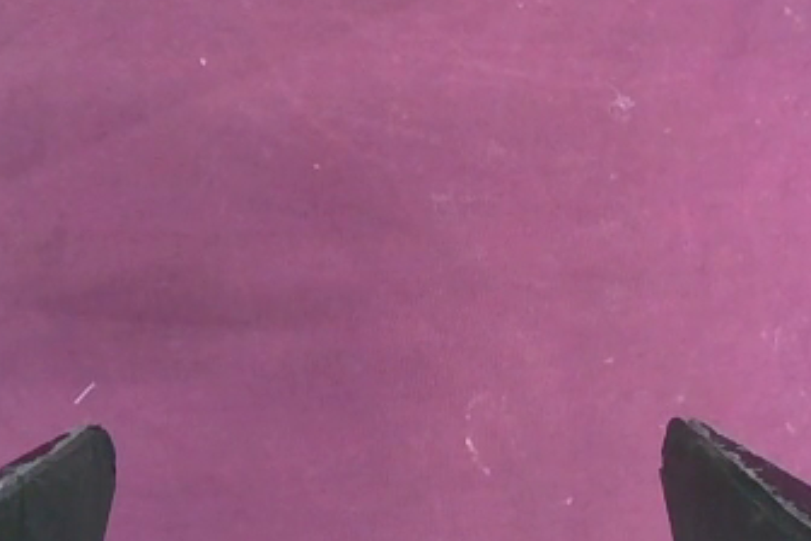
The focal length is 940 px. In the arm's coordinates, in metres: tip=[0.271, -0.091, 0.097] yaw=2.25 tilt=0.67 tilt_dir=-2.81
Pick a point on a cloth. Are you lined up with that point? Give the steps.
Cloth: pixel (428, 90)
Spot straight below the gripper: (311, 308)
Offset right in the image ≈ 0.030 m
Offset up in the image ≈ 0.052 m
Image right, in the arm's axes = (cos(yaw), sin(yaw)) = (cos(2.25), sin(2.25)) = (-0.628, 0.778)
Image up, in the arm's axes = (-sin(yaw), cos(yaw)) = (-0.778, -0.628)
Move = offset right * image right + offset up * image up = 0.030 * (-0.628, 0.778) + 0.052 * (-0.778, -0.628) = (-0.059, -0.009) m
New position = tip + move = (0.271, -0.091) + (-0.059, -0.009) = (0.212, -0.100) m
Distance to move = sqrt((-0.059)^2 + (-0.009)^2) = 0.060 m
Lined up (within 0.02 m)? 0.060 >= 0.02, so no
